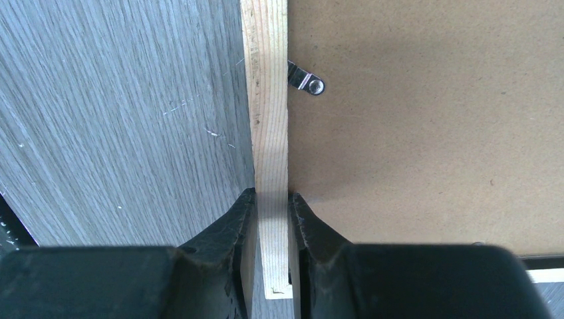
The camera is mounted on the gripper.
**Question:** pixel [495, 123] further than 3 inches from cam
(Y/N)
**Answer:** Y

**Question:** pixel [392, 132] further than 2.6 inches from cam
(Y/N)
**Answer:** Y

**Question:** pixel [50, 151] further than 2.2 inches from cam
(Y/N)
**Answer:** Y

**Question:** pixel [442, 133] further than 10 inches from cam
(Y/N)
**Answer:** N

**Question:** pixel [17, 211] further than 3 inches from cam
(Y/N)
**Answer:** Y

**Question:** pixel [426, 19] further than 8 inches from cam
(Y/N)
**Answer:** N

